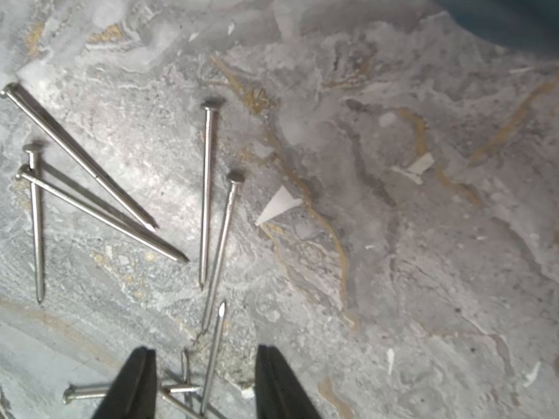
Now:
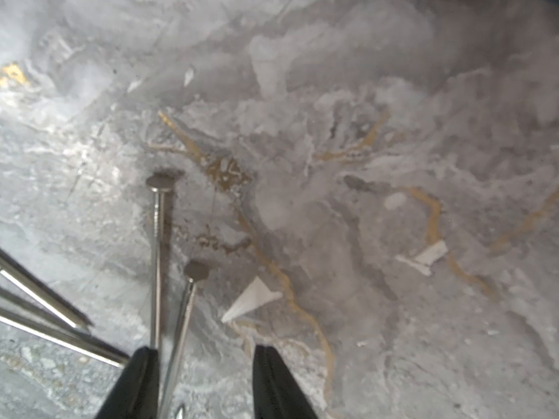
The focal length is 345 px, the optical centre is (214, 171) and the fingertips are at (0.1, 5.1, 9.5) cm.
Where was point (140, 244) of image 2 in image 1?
[194, 158]
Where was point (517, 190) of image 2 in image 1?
[486, 108]
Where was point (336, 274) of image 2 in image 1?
[344, 183]
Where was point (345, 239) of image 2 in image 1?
[350, 152]
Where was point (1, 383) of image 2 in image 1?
[88, 278]
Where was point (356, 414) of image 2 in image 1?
[368, 316]
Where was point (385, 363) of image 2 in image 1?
[390, 266]
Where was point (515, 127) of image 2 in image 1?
[478, 55]
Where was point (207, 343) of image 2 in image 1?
[244, 244]
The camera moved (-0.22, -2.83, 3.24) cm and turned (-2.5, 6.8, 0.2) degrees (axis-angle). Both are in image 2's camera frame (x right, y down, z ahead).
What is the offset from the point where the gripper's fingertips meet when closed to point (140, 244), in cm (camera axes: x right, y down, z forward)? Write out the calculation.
Same point in image 1: (194, 158)
Lens distortion: small
With the camera's turn undone = (194, 158) rotated by (2.5, -6.8, -0.2) degrees = (152, 143)
Parallax in y = 143 - 244 = -101 px
Pixels from centre = 143 - 171 = -28 px
Depth = (focal length * move down - pixels from centre * move ahead) / parallax = (345 * (-2.83) - (-28) * 3.24) / (-101) = (-976.35 - (-90.72)) / (-101) = -885.63 / (-101) = 8.8 cm
Right of the camera: about -1.9 cm
Down from the camera: about 1.7 cm
Offset = (right, down, depth) - fingertips = (-1.9, 1.7, 8.8) - (0.1, 5.1, 9.5) = (-2.0, -3.4, -0.7) cm
Would the fingertips close on that exact spot? no
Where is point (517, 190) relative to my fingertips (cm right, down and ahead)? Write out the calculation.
Same point in image 1: (486, 108)
Lens distortion: small
With the camera's turn undone = (486, 108) rotated by (2.5, -6.8, -0.2) degrees = (427, 97)
Parallax in y = 97 - 190 = -93 px
Pixels from centre = 97 - 171 = -74 px
Depth = (focal length * move down - pixels from centre * move ahead) / parallax = (345 * (-2.83) - (-74) * 3.24) / (-93) = (-976.35 - (-239.76)) / (-93) = -736.59 / (-93) = 7.9 cm
Right of the camera = (x - centre x) * depth / focal length = (517 - 214) * 7.9 / 345 = 6.9 cm
Down from the camera = (y - centre y) * depth / focal length = (190 - 171) * 7.9 / 345 = 0.4 cm
Offset = (right, down, depth) - fingertips = (6.9, 0.4, 7.9) - (0.1, 5.1, 9.5) = (6.8, -4.7, -1.6) cm
Would the fingertips close on that exact spot? no
